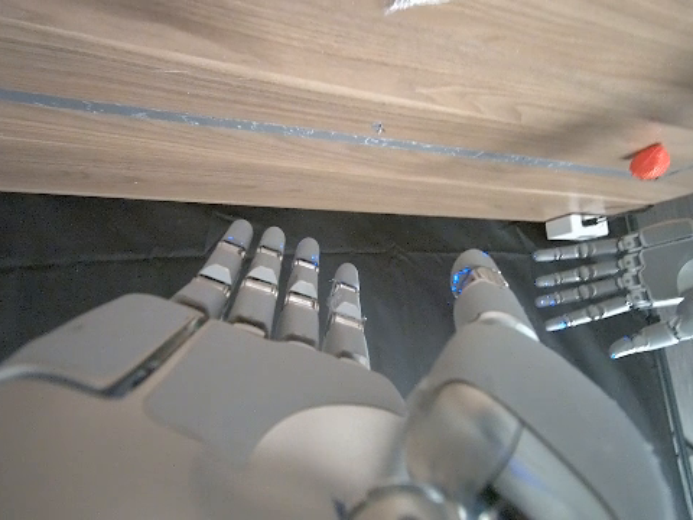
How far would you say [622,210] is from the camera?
0.835 meters

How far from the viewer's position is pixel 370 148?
0.439 m

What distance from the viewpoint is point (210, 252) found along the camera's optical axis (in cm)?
58.1

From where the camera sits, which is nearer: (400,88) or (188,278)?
(400,88)

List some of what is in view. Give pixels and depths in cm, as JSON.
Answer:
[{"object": "small red strawberry", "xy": [647, 159], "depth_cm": 50.8}]

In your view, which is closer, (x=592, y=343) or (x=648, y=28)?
(x=648, y=28)

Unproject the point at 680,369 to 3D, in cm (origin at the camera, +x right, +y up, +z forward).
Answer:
(125.6, -38.2, 125.8)

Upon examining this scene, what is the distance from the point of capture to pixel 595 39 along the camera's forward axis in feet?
0.966

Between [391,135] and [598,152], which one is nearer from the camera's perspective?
[391,135]

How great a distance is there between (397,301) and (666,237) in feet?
1.401

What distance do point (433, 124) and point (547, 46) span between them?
0.126 meters

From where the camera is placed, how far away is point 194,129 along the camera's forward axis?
0.361 meters

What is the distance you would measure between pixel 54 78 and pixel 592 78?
51.0 cm

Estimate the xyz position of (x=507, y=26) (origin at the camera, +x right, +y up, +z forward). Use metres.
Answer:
(0.129, 0.173, 0.271)

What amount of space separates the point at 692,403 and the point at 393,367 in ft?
4.525

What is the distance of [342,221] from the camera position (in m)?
0.705

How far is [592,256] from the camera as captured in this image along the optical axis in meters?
0.439

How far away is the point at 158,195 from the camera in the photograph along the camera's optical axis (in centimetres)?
52.4
